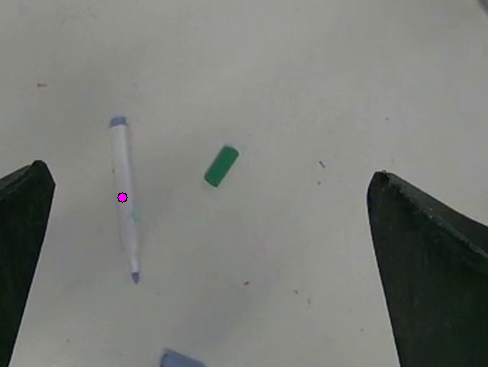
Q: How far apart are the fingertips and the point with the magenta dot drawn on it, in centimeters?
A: 24.3 centimetres
